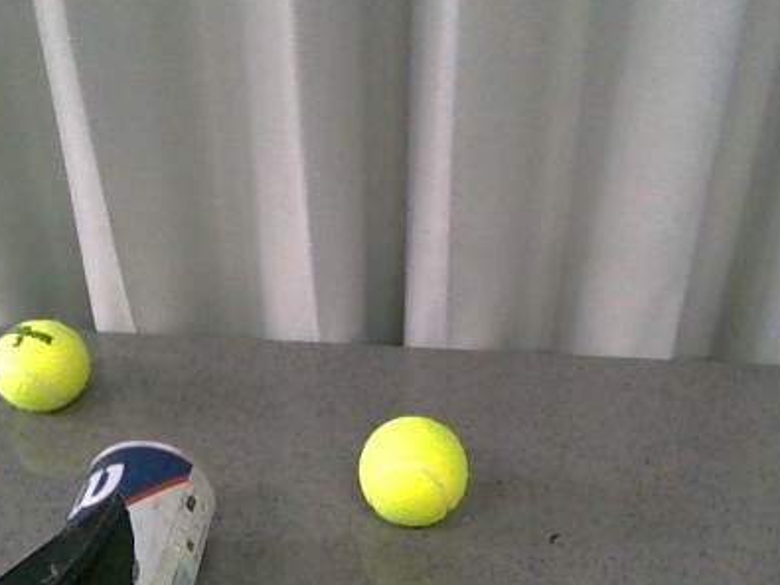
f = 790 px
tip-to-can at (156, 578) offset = Left 120 mm, down 219 mm and forward 199 mm.
